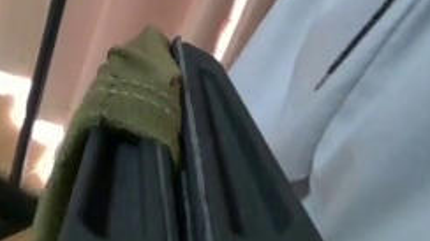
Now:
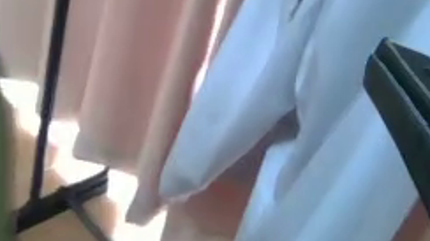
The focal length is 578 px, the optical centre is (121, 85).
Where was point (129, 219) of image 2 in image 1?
hidden
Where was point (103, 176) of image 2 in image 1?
hidden
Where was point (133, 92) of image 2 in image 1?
hidden
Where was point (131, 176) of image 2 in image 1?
hidden
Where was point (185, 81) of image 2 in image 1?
hidden
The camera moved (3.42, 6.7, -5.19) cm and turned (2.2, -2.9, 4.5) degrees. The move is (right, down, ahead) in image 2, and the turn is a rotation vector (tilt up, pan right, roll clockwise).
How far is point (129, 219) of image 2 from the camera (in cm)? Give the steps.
Same point in image 1: hidden, so can't triangulate
Depth by eye: about 111.2 cm
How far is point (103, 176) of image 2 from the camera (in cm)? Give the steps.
Same point in image 1: hidden, so can't triangulate
Depth by eye: about 115.2 cm
